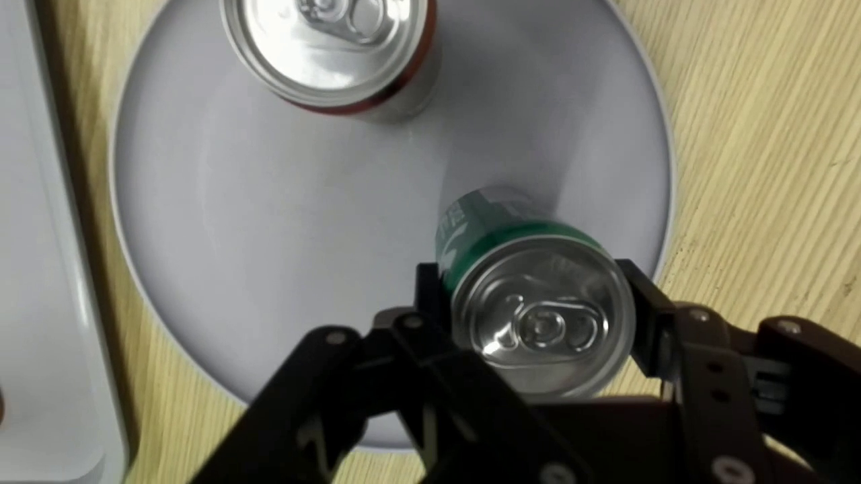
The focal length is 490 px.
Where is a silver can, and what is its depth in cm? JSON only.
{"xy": [342, 54], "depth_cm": 13.0}
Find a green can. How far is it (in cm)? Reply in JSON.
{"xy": [533, 279], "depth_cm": 14.2}
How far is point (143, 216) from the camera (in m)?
0.245
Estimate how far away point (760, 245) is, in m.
0.242
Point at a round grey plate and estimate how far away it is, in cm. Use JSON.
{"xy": [279, 200], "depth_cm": 24.7}
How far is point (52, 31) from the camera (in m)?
0.235
